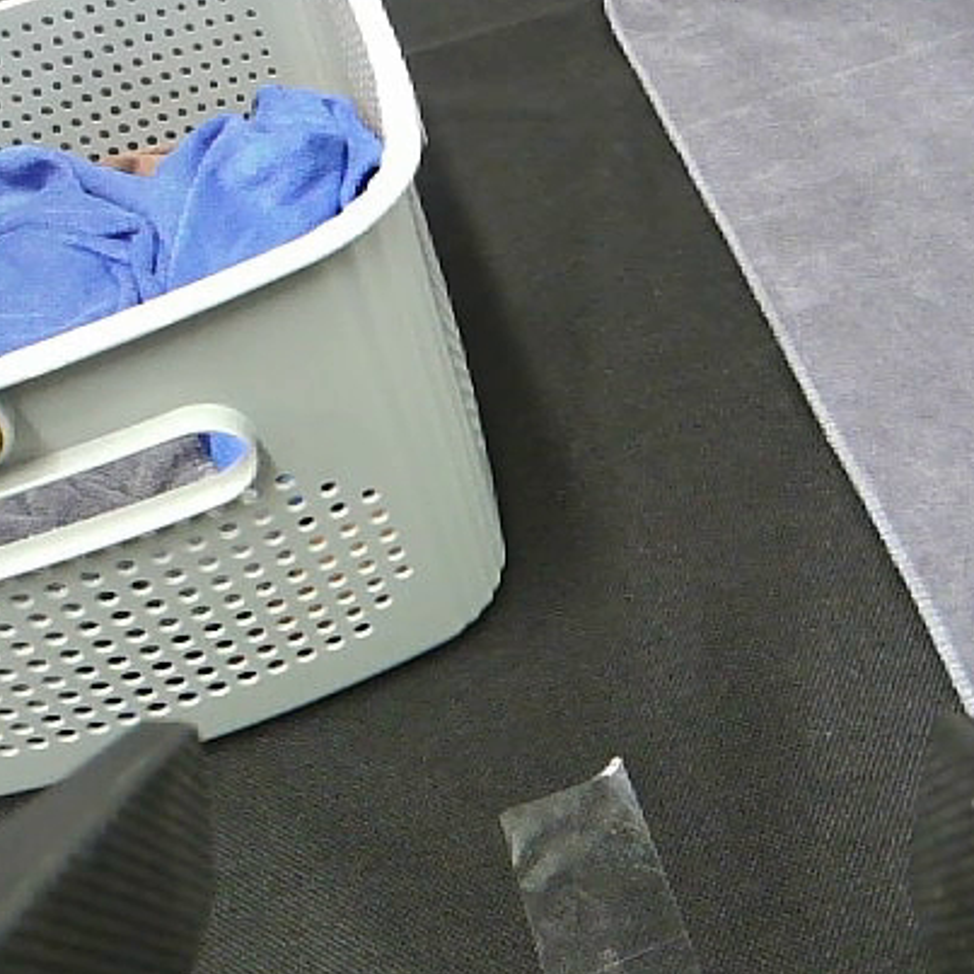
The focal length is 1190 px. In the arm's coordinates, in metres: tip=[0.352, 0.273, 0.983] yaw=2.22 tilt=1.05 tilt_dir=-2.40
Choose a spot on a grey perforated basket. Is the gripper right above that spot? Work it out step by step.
Grey perforated basket: at (274, 426)
Spot straight below the gripper: below the image
Offset right in the image ~ -0.095 m
Offset up in the image ~ 0.169 m
Image right, in the arm's axes = (cos(yaw), sin(yaw)) = (cos(2.22), sin(2.22)) = (-0.605, 0.797)
Image up, in the arm's axes = (-sin(yaw), cos(yaw)) = (-0.797, -0.605)
Move = offset right * image right + offset up * image up = -0.095 * (-0.605, 0.797) + 0.169 * (-0.797, -0.605) = (-0.077, -0.178) m
Target = tip + move = (0.352, 0.273) + (-0.077, -0.178) = (0.275, 0.095) m
Length of the move = sqrt((-0.077)**2 + (-0.178)**2) = 0.194 m
Lined up (within 0.02 m)? 0.194 >= 0.02, so no
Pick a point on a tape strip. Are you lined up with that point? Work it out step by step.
Tape strip: at (615, 965)
Spot straight below the gripper: below the image
Offset right in the image ~ -0.019 m
Offset up in the image ~ 0.065 m
Image right, in the arm's axes = (cos(yaw), sin(yaw)) = (cos(2.22), sin(2.22)) = (-0.605, 0.797)
Image up, in the arm's axes = (-sin(yaw), cos(yaw)) = (-0.797, -0.605)
Move = offset right * image right + offset up * image up = -0.019 * (-0.605, 0.797) + 0.065 * (-0.797, -0.605) = (-0.040, -0.054) m
Target = tip + move = (0.352, 0.273) + (-0.040, -0.054) = (0.312, 0.219) m
Length of the move = sqrt((-0.040)**2 + (-0.054)**2) = 0.067 m
Lined up (within 0.02 m)? 0.067 >= 0.02, so no
